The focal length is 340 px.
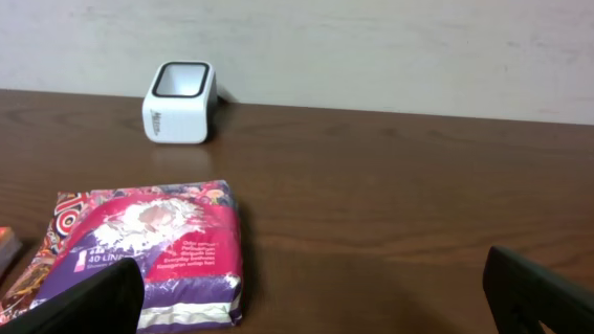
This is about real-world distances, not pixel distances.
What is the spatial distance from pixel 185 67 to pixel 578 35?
0.603 metres

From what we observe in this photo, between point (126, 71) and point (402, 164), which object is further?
point (126, 71)

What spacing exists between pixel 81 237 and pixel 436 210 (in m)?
0.336

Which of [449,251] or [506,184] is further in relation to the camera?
[506,184]

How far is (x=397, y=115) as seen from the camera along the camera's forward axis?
23.23 inches

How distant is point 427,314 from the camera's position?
0.267 m

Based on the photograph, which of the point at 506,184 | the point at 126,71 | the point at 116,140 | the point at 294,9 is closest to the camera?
the point at 506,184

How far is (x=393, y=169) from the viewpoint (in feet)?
1.462

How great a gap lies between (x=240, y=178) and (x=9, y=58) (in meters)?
0.543

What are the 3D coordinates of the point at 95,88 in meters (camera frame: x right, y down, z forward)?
(-0.376, -0.147, 0.638)

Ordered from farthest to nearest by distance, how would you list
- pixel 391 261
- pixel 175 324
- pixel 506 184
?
pixel 506 184
pixel 391 261
pixel 175 324

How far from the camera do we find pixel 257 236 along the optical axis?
338 millimetres

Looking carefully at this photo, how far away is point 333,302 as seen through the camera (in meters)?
0.276

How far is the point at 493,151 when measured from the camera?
49.3 centimetres

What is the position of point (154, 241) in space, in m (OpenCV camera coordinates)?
(-0.101, 0.053, 0.244)

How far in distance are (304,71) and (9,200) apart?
1.423 ft

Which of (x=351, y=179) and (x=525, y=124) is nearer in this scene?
(x=351, y=179)

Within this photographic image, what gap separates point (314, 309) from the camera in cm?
27.1

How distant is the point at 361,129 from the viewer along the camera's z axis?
543 millimetres

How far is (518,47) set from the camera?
521 mm

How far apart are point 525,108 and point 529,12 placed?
159 mm

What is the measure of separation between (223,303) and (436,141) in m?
0.404

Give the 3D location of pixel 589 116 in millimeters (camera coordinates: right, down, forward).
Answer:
(504, -87, 566)
